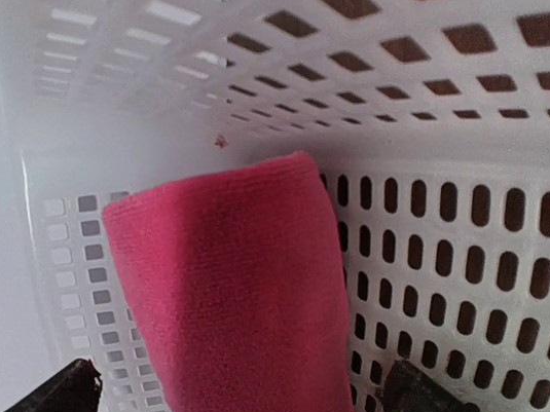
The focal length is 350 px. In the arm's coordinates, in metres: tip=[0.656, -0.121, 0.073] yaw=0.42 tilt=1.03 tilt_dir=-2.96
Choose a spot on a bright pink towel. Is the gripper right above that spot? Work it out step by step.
Bright pink towel: at (249, 388)
Spot straight below the gripper: (239, 385)
Error right in the picture ~ 0.006 m
Error up in the picture ~ 0.004 m
Picture right, in the arm's axes = (cos(yaw), sin(yaw)) = (cos(0.42), sin(0.42)) = (0.913, 0.408)
Picture up, in the arm's axes = (-sin(yaw), cos(yaw)) = (-0.408, 0.913)
Move = error right * picture right + error up * picture up = 0.006 * (0.913, 0.408) + 0.004 * (-0.408, 0.913) = (0.004, 0.006) m
Target = tip + move = (0.656, -0.121) + (0.004, 0.006) = (0.660, -0.115) m
Length of the move = sqrt(0.004**2 + 0.006**2) = 0.007 m
Lined up (within 0.02 m)? 0.007 < 0.02, so yes
